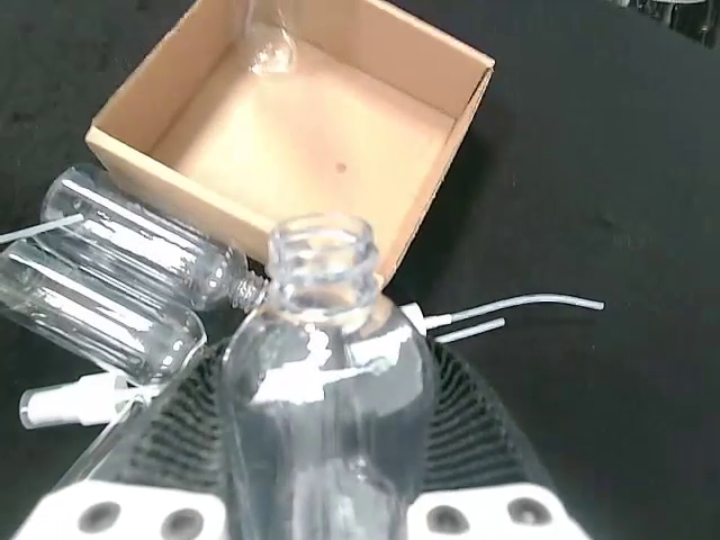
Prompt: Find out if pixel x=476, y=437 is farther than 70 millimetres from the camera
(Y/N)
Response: Y

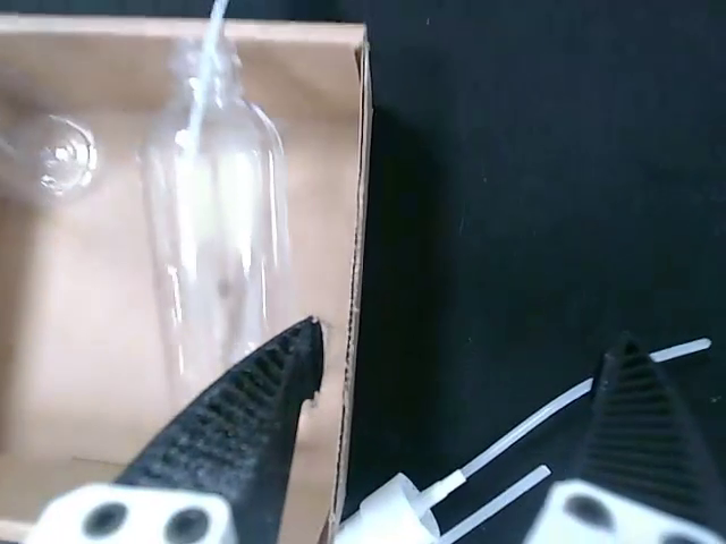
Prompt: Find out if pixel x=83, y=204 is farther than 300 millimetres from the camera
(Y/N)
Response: N

